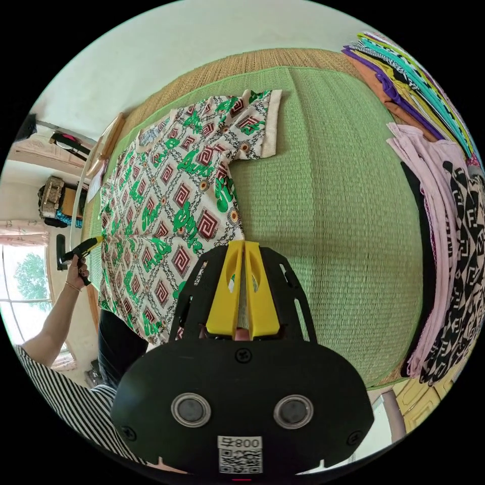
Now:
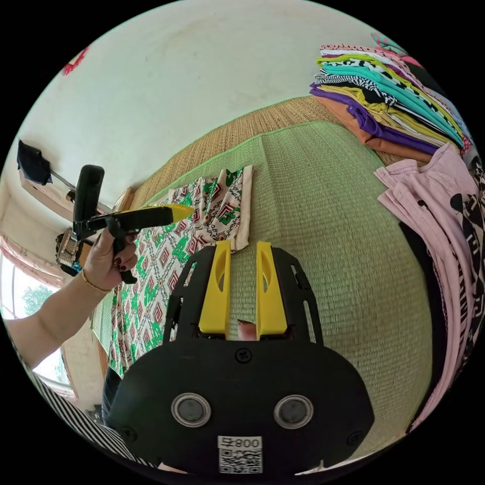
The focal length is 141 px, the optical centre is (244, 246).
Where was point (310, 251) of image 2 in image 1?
[332, 163]
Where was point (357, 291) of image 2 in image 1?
[368, 203]
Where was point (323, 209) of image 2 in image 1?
[344, 136]
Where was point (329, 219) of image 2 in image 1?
[349, 145]
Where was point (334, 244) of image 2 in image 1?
[351, 163]
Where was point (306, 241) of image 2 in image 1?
[329, 155]
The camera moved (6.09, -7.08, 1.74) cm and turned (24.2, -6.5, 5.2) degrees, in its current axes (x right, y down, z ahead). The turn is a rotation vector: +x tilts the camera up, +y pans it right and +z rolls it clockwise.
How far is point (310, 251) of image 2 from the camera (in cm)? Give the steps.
Same point in image 1: (332, 163)
Lens distortion: too large to triangulate
Estimated depth ≈ 18.4 cm
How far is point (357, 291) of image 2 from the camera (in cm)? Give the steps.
Same point in image 1: (368, 203)
Lens distortion: too large to triangulate
Estimated depth ≈ 13.7 cm
